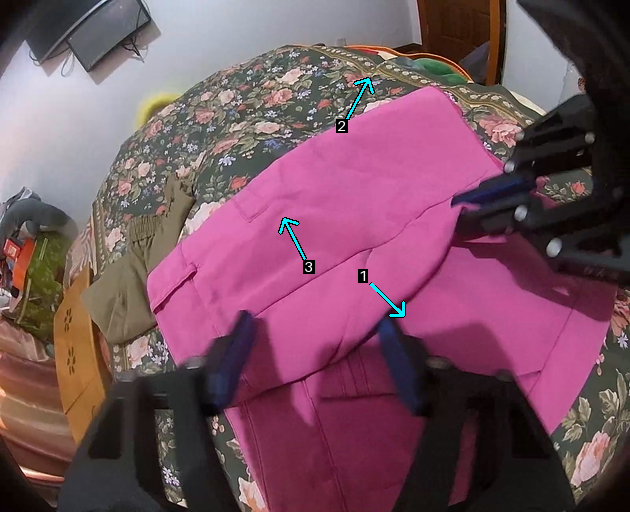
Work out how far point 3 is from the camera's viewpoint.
Around 140 mm

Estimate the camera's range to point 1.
Around 115 mm

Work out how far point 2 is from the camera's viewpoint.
Around 319 mm

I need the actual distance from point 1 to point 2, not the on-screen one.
Around 383 mm

